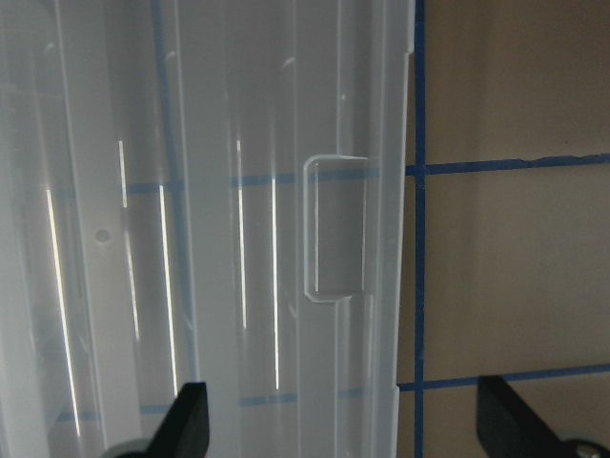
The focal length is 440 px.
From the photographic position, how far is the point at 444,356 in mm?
483

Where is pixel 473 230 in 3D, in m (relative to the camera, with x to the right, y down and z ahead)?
(0.172, 0.000, 0.456)

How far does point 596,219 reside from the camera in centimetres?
46.1

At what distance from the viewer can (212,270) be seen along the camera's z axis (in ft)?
1.469

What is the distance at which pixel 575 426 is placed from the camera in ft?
1.681

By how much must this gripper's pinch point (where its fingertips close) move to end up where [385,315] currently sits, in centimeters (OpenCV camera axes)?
(3.6, -0.6, 11.0)

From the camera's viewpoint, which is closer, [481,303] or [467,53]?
[467,53]

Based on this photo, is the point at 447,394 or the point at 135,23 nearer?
the point at 135,23

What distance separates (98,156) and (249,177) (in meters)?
0.142

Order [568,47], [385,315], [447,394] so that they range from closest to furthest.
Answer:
1. [385,315]
2. [568,47]
3. [447,394]

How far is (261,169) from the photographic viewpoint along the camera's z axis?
43.0cm

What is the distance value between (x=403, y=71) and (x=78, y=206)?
1.091 feet

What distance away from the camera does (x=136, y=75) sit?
405 mm

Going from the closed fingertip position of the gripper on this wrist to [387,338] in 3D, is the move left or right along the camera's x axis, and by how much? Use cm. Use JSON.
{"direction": "right", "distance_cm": 3.8}

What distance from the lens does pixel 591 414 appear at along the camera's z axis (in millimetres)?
510

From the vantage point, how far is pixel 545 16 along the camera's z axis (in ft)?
1.366

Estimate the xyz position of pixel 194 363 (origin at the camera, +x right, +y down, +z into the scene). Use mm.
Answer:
(-117, 140, 467)

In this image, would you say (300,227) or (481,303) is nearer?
(300,227)

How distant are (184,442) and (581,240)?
1.562 feet

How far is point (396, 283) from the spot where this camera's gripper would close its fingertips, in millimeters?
111

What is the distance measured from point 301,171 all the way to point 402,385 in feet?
0.856

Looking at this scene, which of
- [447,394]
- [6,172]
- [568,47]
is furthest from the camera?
[447,394]

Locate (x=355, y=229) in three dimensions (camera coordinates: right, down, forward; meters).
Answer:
(0.049, -0.001, 0.447)

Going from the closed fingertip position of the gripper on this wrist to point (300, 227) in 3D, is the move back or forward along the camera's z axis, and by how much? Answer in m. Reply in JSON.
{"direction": "forward", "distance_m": 0.284}

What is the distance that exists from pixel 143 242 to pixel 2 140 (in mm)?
149

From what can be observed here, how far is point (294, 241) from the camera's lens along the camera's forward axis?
17.61 inches

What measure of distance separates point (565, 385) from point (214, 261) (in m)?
0.416
